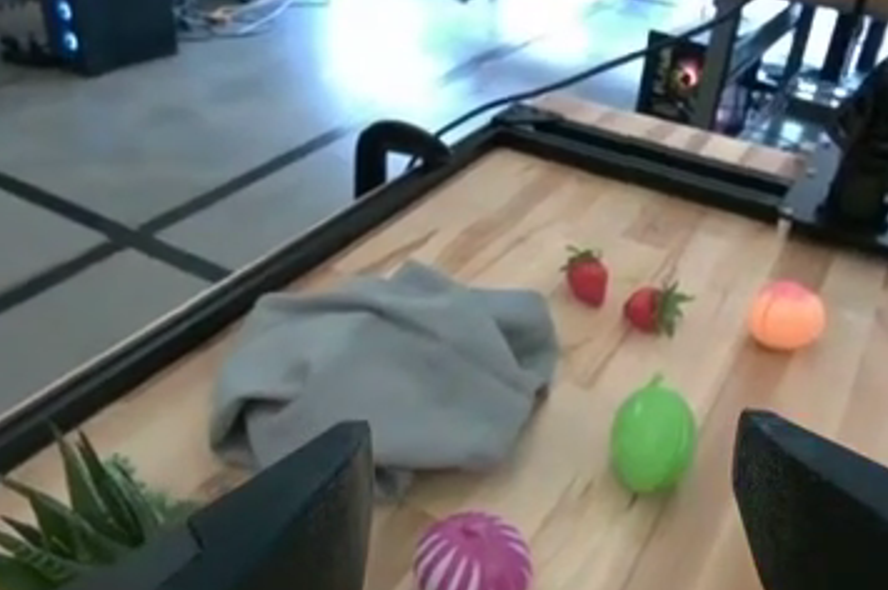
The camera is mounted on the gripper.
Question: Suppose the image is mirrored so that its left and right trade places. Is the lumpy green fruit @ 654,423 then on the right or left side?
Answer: left

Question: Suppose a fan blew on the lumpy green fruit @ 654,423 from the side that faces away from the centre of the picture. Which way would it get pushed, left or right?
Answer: left

